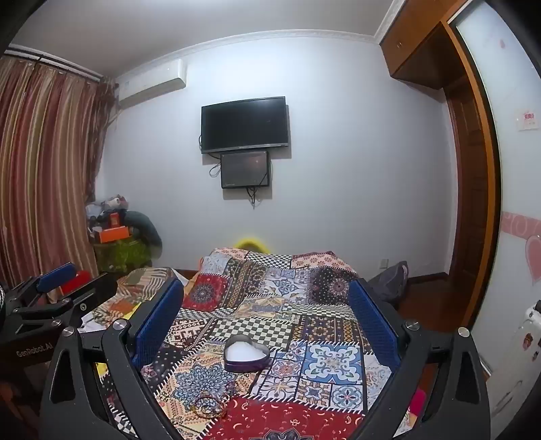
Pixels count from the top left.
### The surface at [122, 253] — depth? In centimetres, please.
around 146.2 centimetres

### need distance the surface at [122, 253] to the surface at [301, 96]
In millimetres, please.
around 2008 millimetres

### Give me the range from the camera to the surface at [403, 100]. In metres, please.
around 1.377 metres

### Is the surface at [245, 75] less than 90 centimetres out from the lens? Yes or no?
no

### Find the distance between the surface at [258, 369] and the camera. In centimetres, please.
around 35.6 centimetres

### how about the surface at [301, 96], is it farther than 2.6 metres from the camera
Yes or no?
no

